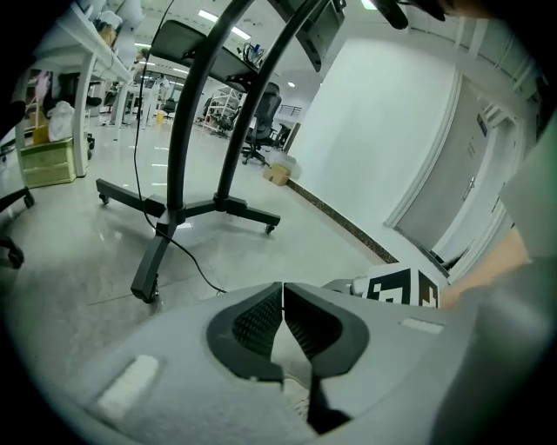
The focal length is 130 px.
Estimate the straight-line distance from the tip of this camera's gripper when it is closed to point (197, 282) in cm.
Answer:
34.7

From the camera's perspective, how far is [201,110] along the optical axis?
390.3 cm

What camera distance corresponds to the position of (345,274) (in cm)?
65.6

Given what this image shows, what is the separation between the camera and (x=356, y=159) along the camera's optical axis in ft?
3.72

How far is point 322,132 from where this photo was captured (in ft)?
4.26

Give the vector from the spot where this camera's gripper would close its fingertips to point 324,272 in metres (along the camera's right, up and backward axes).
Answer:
(0.200, -0.204, -0.488)

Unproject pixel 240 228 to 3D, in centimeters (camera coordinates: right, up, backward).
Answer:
(-19.3, -4.0, -60.8)

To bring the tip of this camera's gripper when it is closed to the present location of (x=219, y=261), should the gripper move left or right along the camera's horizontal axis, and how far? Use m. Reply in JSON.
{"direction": "left", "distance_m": 0.217}

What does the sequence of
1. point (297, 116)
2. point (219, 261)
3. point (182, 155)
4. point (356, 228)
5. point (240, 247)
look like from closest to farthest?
point (182, 155), point (219, 261), point (240, 247), point (356, 228), point (297, 116)

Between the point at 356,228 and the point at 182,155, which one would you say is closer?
the point at 182,155

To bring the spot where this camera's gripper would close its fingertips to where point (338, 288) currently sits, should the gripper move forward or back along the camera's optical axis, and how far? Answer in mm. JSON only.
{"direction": "forward", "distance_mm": 76}

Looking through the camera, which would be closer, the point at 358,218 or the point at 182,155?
the point at 182,155

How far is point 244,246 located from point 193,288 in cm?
25.5

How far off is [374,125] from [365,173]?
19.61 inches

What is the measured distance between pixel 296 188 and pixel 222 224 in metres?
1.22

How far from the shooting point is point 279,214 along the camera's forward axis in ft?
3.01

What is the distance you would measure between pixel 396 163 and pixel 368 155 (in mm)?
273

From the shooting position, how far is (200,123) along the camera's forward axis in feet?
12.98

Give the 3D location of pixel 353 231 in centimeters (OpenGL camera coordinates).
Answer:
(74.0, -12.3, -124.4)

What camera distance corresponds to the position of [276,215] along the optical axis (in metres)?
0.61

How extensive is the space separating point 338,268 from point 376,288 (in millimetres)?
639

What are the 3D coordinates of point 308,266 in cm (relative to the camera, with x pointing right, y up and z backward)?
(12.7, -22.0, -59.0)

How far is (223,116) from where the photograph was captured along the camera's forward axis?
10.921 feet

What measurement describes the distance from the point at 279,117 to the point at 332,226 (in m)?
4.93

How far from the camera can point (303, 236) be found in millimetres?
796

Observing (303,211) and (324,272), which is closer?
(324,272)

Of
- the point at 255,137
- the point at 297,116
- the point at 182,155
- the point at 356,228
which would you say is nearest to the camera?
the point at 182,155
